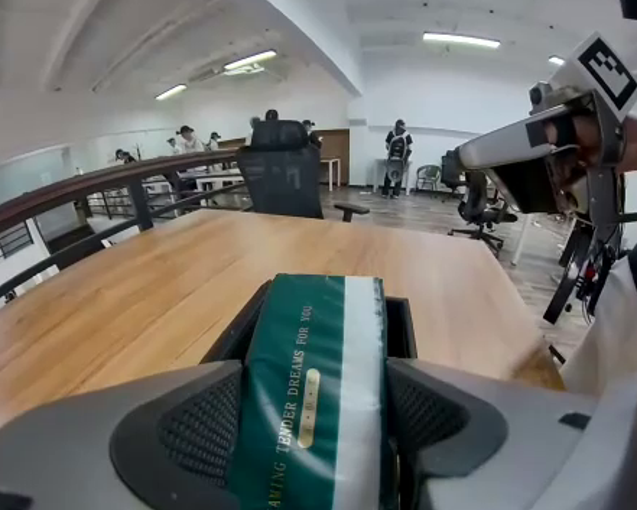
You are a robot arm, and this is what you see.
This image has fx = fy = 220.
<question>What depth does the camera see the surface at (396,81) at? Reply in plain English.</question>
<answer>Somewhere near 12.3 feet.</answer>
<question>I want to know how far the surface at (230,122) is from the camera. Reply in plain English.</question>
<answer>The surface at (230,122) sits about 16.5 feet away.</answer>
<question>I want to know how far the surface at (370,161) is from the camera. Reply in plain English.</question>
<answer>Close to 15.4 feet.</answer>
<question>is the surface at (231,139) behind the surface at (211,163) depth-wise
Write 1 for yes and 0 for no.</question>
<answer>1</answer>
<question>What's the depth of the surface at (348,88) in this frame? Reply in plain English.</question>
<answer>Looks like 11.5 feet.</answer>
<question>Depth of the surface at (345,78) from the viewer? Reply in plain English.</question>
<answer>Roughly 9.7 feet.</answer>
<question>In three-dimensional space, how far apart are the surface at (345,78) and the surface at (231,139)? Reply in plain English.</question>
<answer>They're about 11.9 feet apart.</answer>
